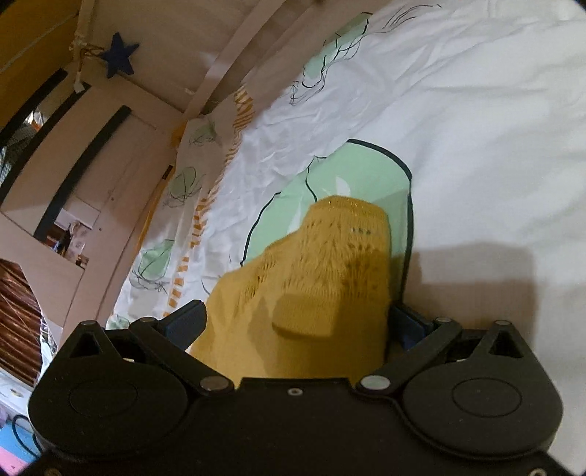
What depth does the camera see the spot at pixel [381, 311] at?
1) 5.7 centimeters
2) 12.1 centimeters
2
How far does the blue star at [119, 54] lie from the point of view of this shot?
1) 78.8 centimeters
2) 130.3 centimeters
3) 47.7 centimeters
1
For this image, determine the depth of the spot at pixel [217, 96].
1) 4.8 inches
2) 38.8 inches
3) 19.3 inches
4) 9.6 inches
2
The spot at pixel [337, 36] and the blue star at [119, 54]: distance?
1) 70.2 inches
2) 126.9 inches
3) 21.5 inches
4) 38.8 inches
4
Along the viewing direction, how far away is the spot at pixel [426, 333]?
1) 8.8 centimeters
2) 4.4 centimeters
1
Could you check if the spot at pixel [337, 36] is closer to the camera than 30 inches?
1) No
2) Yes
2
